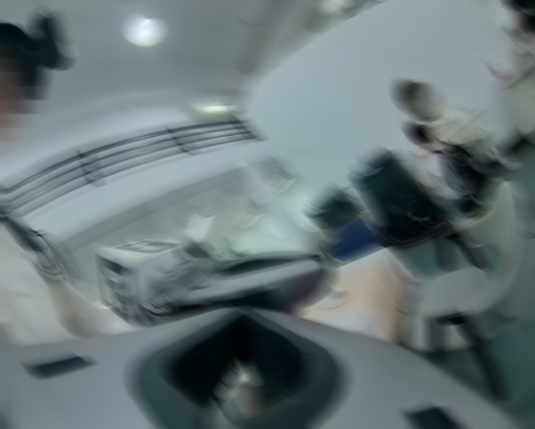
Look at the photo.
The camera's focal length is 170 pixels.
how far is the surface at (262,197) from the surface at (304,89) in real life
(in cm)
193 cm.
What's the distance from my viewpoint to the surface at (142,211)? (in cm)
237 cm.
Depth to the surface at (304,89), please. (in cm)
256 cm.
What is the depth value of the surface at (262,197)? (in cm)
291 cm.
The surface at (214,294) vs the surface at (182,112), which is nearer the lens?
The surface at (214,294).
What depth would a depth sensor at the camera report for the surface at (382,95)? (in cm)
194 cm.
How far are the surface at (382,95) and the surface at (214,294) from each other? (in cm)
294 cm.
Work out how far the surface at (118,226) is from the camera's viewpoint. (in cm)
215 cm.
